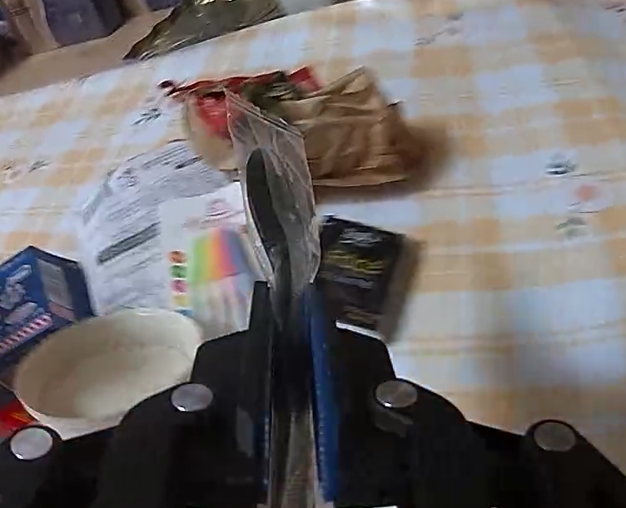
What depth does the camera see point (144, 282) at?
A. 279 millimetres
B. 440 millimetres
A.
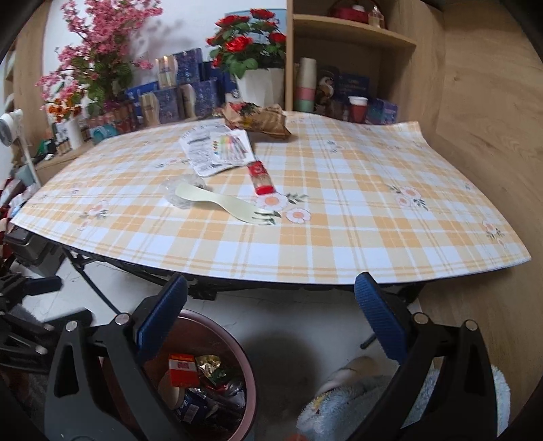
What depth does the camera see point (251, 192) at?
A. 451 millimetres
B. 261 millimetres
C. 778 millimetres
B.
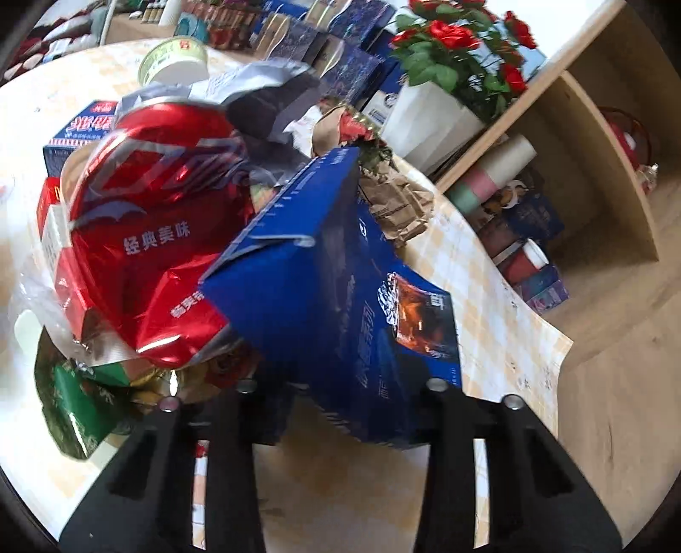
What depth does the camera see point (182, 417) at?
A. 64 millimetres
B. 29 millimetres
A.
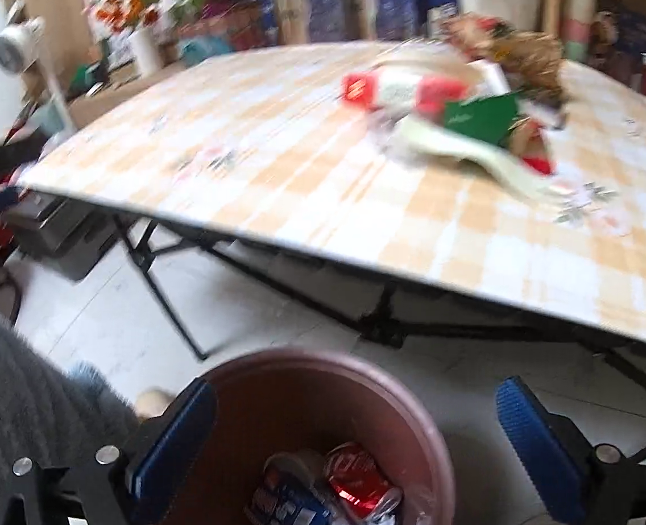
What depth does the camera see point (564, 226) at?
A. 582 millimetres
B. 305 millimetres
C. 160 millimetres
C.
